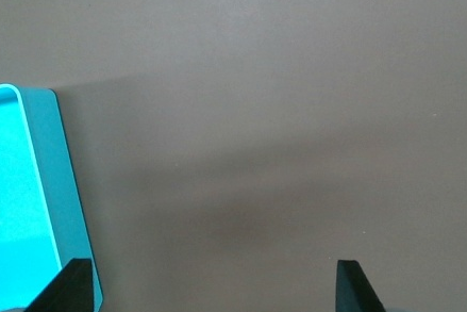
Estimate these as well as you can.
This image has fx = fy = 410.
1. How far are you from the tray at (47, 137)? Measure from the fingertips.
Estimated at 0.375 m.
